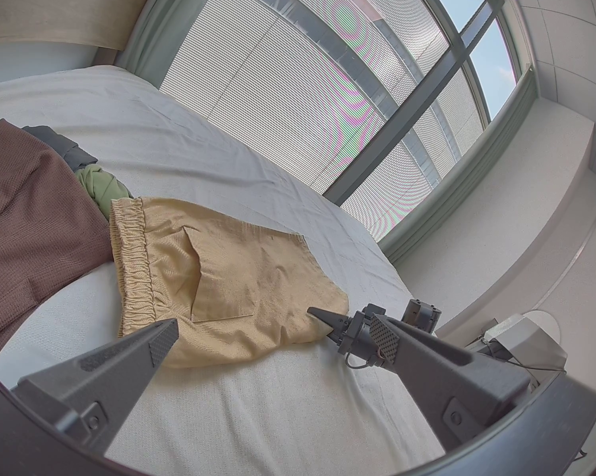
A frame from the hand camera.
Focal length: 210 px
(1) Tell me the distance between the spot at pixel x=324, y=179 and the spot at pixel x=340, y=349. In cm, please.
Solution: 130.1
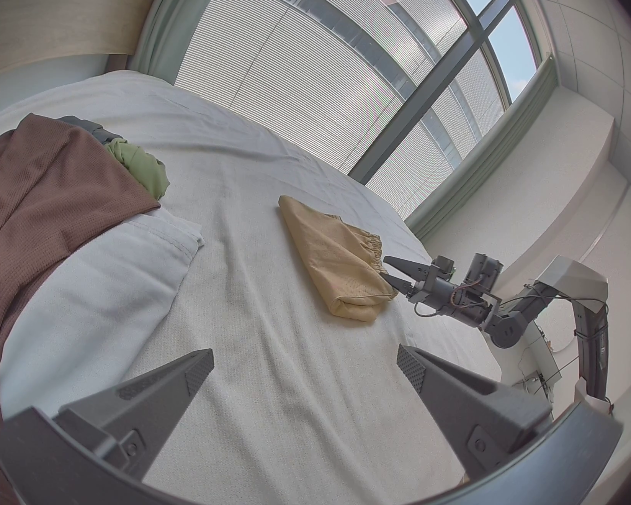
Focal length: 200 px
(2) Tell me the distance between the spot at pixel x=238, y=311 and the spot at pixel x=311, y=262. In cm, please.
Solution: 14.1
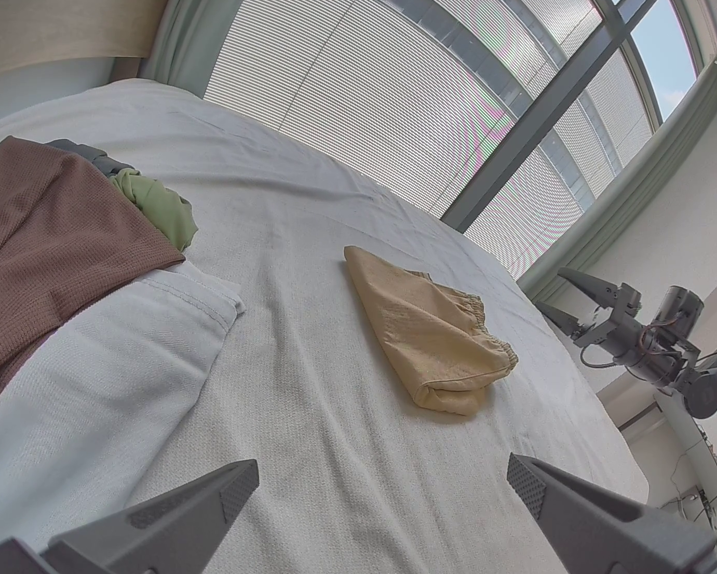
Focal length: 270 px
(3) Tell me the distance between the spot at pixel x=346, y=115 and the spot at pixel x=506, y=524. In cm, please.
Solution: 134.4
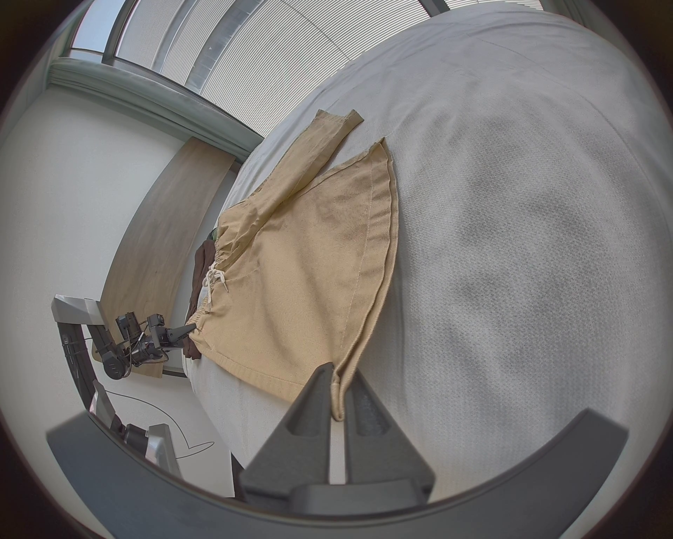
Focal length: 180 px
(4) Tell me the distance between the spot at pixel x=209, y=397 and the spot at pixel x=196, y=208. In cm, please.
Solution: 105.3
